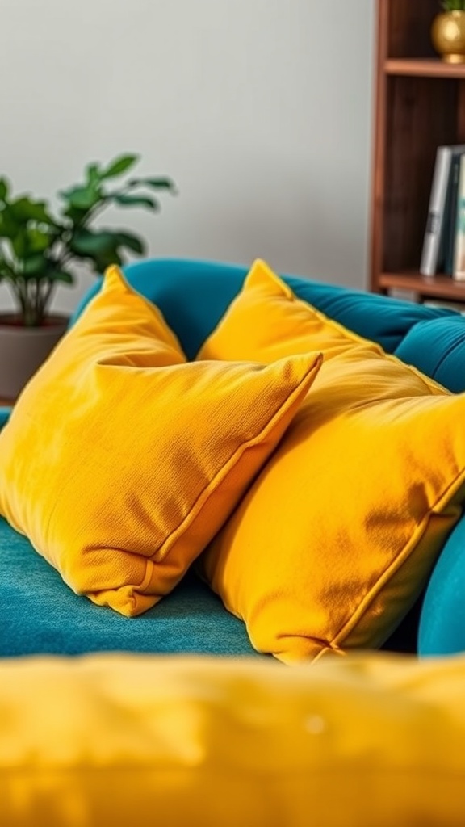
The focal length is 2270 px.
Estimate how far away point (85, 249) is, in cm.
481.5
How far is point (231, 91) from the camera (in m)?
5.087
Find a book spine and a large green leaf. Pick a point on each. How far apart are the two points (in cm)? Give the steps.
Book spine: at (436, 211), depth ~ 456.5 cm
Large green leaf: at (94, 242), depth ~ 481.9 cm
Difference in the image plane ~ 70.6 cm
Depth difference = 481.9 - 456.5 = 25.4 cm
Straight-line distance = sqrt(difference in the image plane**2 + depth difference**2) = sqrt(70.6**2 + 25.4**2) = 75.0 cm
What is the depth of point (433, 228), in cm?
456.5
